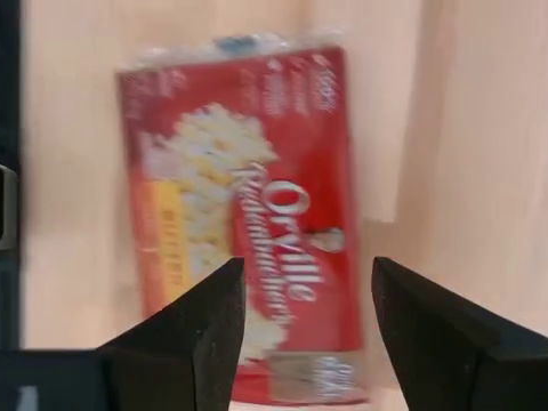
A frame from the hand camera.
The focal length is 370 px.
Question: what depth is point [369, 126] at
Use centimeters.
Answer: 15.3 centimeters

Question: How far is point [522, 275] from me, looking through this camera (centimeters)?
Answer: 14.8 centimeters

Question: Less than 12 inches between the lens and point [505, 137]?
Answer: Yes

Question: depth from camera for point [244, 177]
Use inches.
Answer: 5.9 inches

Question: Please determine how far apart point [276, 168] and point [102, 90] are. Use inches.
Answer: 3.7 inches

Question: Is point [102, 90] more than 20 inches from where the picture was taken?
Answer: No

